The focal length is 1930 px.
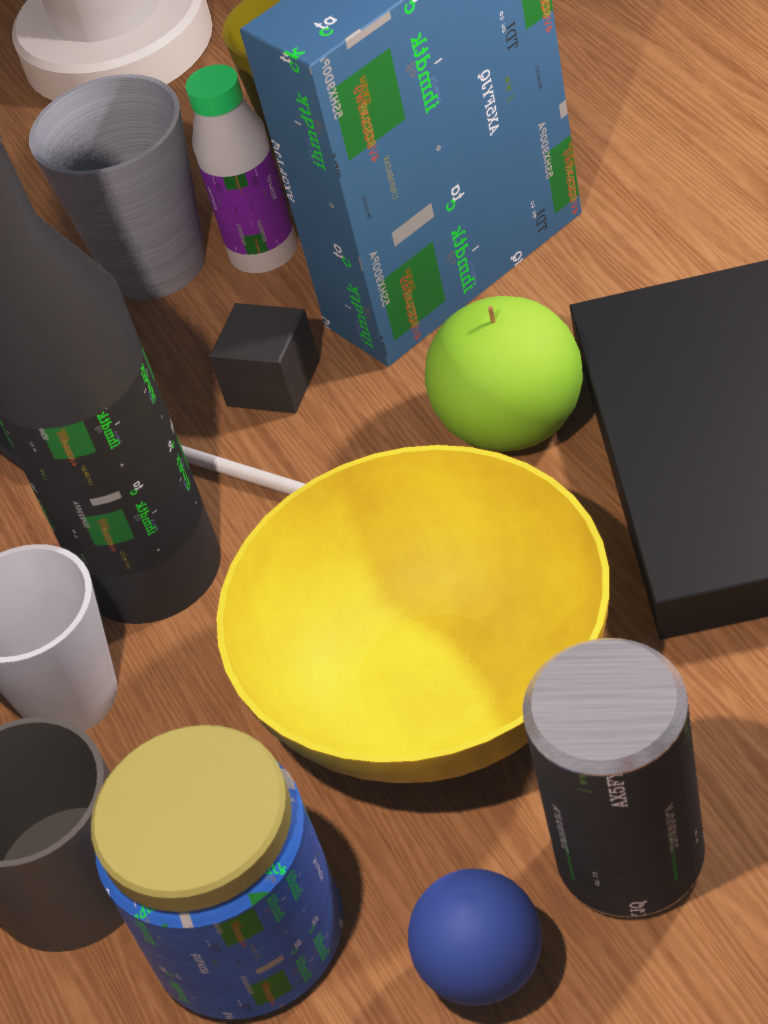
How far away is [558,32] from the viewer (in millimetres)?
1260

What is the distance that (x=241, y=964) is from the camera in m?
0.801

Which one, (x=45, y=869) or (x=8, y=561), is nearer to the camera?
(x=45, y=869)

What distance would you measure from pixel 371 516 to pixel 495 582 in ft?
0.230

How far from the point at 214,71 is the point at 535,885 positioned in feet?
1.640

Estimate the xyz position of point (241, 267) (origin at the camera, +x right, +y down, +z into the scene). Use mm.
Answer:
(-86, -147, 1162)

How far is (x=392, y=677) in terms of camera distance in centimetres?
94.1

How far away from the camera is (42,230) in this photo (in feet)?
2.774

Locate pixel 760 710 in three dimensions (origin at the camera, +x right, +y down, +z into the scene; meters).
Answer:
(0.175, 0.092, 0.895)

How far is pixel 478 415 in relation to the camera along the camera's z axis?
98.3cm

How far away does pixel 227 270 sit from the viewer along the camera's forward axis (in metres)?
1.167

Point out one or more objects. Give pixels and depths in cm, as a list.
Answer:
- ball (474,937): 78.7 cm

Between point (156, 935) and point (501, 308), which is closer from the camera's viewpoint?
point (156, 935)

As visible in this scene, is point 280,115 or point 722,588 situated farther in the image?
point 280,115

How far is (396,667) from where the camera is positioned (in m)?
0.945

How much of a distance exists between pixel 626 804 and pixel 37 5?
80.6 centimetres

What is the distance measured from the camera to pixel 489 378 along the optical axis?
3.196ft

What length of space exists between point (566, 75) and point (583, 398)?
0.935ft
